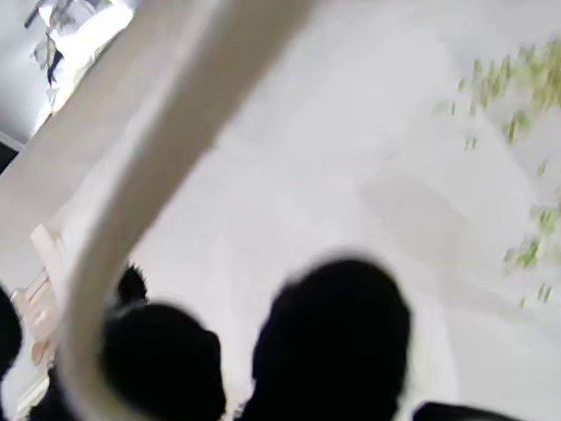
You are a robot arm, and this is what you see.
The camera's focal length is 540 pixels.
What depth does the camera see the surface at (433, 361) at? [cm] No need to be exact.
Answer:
approximately 37 cm
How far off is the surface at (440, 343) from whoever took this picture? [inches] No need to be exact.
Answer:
approximately 15 in
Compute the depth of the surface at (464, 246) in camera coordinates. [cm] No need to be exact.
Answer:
approximately 40 cm
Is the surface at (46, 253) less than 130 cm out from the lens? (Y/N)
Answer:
Y
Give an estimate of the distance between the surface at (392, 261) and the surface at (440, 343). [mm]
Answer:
approximately 71 mm
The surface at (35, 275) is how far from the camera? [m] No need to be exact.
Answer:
approximately 0.62 m
